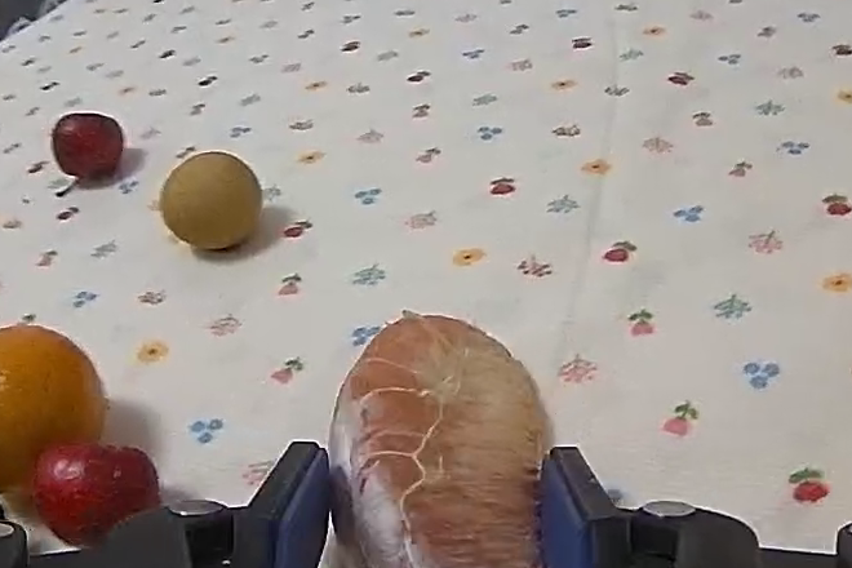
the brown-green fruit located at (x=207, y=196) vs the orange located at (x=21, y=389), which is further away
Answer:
It's the brown-green fruit.
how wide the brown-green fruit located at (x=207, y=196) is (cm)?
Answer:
Around 2.7 centimetres across.
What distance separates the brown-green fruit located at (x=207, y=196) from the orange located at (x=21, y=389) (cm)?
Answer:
The distance is about 8.3 centimetres.
